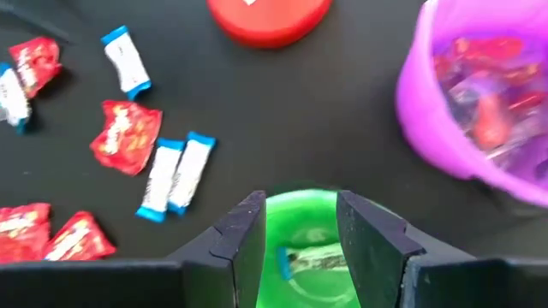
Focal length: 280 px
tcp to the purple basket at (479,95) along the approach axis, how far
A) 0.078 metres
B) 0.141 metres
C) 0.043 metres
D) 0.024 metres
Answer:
B) 0.141 metres
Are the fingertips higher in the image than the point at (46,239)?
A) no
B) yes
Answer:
B) yes
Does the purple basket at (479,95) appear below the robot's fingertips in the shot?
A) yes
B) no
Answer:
B) no
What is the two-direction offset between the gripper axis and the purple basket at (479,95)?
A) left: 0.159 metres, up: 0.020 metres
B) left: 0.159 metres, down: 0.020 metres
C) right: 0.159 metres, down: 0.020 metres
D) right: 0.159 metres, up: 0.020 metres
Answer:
D) right: 0.159 metres, up: 0.020 metres
